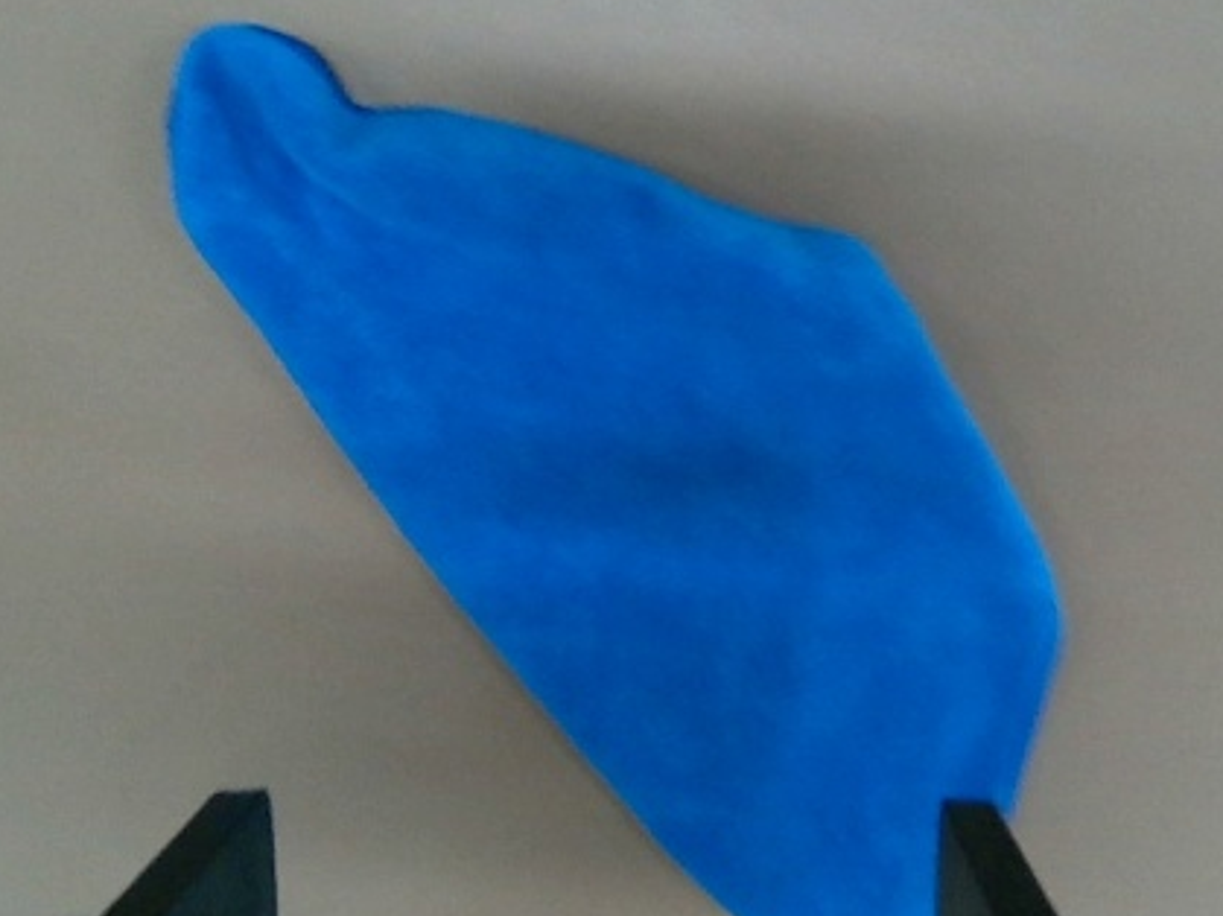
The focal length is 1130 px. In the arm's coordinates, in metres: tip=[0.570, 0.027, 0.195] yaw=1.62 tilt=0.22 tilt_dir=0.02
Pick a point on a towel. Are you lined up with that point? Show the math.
Towel: at (626, 497)
Spot straight below the gripper: (652, 399)
Gap right in the picture ≈ -0.009 m
Gap up in the picture ≈ -0.033 m
Picture right, in the arm's axes = (cos(yaw), sin(yaw)) = (cos(1.62), sin(1.62)) = (-0.049, 0.999)
Picture up, in the arm's axes = (-sin(yaw), cos(yaw)) = (-0.999, -0.049)
Move = gap right × picture right + gap up × picture up = -0.009 × (-0.049, 0.999) + (-0.033) × (-0.999, -0.049) = (0.033, -0.007) m
Target = tip + move = (0.570, 0.027) + (0.033, -0.007) = (0.603, 0.020) m
Length of the move = √(0.033² + (-0.007)²) = 0.034 m
Lined up (within 0.02 m)? 0.034 ≥ 0.02, so no
